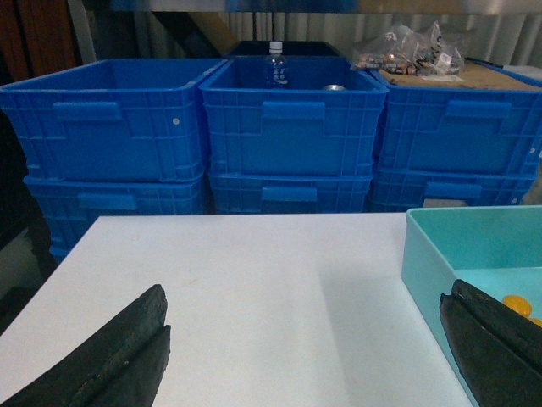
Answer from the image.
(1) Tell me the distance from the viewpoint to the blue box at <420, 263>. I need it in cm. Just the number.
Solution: 39.5
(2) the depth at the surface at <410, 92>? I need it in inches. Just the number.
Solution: 23.1
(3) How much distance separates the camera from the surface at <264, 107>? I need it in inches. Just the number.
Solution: 21.6
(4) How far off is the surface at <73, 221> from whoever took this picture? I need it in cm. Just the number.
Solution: 63.7
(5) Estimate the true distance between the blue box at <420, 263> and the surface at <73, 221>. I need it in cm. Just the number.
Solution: 59.9
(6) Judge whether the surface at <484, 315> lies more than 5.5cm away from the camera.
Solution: Yep
